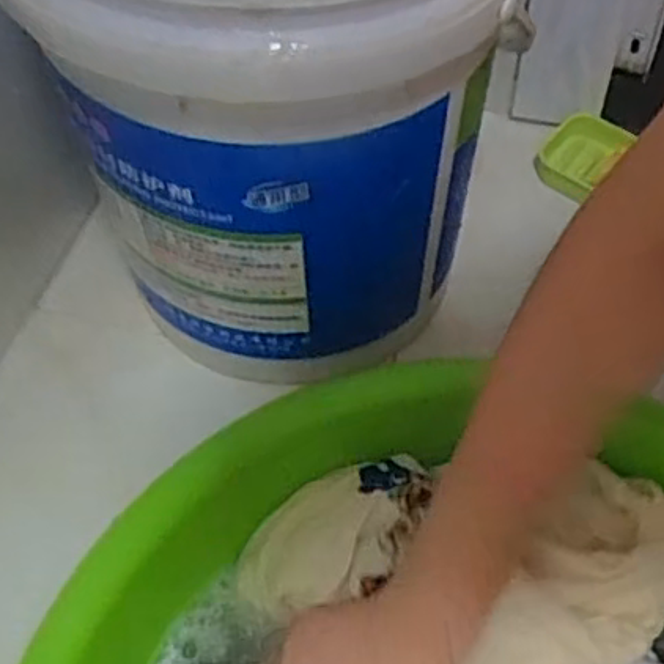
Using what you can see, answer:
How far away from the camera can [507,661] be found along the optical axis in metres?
0.447

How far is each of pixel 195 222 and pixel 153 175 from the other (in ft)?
0.125

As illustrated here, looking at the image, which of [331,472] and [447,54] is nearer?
[447,54]

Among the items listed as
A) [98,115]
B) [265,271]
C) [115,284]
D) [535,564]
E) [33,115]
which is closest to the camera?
[535,564]

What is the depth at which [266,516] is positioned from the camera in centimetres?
53.5

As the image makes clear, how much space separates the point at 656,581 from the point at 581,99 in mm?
536

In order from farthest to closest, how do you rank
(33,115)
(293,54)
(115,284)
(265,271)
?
(115,284) > (33,115) > (265,271) > (293,54)

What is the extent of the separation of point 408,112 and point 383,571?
24.6 cm

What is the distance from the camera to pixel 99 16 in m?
0.414

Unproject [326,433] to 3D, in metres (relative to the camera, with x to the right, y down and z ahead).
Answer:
(-0.002, 0.057, 0.519)

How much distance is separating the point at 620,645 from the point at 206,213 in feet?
1.064

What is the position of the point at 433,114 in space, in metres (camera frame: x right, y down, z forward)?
(0.057, -0.124, 0.499)

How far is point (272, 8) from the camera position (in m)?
0.393

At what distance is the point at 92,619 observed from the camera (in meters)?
0.466

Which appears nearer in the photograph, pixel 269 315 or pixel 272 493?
pixel 272 493

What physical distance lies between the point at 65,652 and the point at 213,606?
0.091m

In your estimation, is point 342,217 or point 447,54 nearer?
point 447,54

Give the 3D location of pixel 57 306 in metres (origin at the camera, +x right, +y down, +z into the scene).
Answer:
(-0.213, -0.022, 0.734)

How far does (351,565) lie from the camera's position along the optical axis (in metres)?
0.488

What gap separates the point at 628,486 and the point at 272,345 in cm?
27.1

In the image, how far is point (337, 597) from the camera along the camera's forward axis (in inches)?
19.31

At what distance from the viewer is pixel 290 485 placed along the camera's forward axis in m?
0.531

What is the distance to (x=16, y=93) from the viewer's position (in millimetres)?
644
